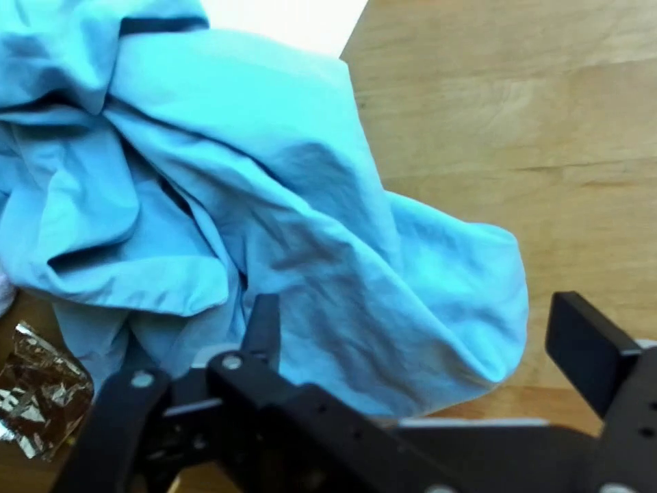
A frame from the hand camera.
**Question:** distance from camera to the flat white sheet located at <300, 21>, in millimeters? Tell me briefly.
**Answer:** The range from the camera to the flat white sheet located at <300, 21> is 271 millimeters.

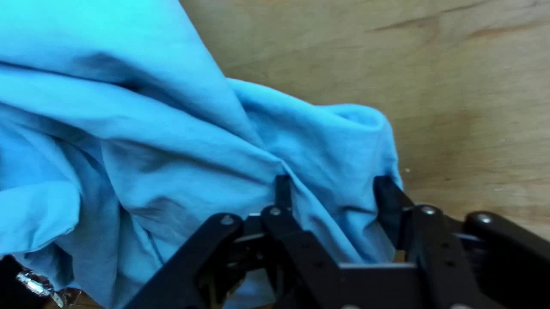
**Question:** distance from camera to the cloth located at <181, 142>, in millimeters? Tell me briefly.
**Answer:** The range from the camera to the cloth located at <181, 142> is 141 millimeters.

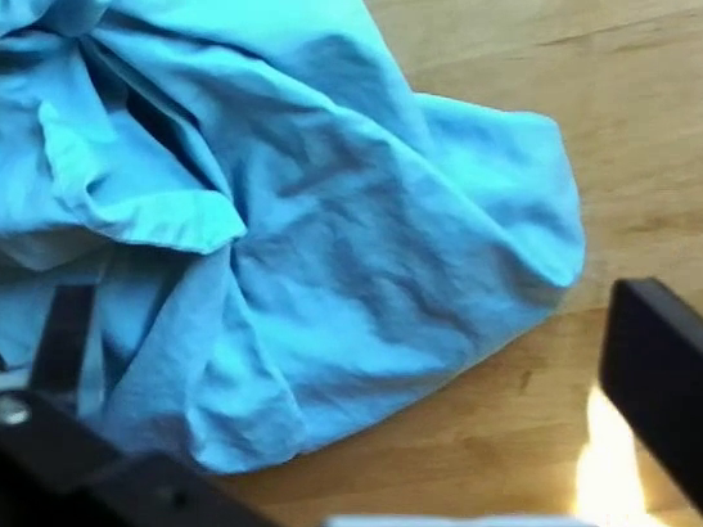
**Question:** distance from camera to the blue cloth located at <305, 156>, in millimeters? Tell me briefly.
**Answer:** The range from the camera to the blue cloth located at <305, 156> is 428 millimeters.

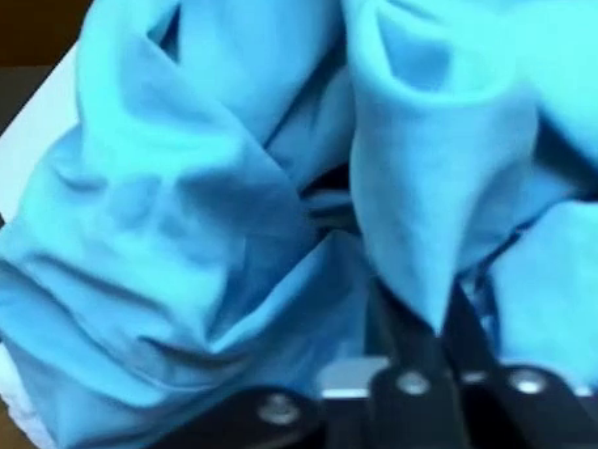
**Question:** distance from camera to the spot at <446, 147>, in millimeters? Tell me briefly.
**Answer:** The range from the camera to the spot at <446, 147> is 146 millimeters.

